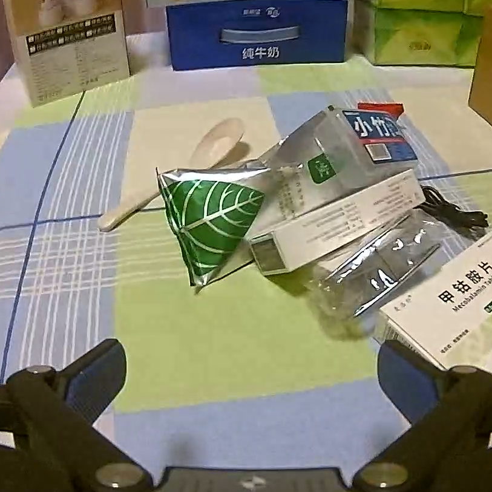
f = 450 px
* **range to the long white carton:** 28 cm
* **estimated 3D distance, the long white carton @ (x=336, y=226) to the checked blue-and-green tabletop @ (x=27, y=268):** 22 cm
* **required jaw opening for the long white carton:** 3 cm
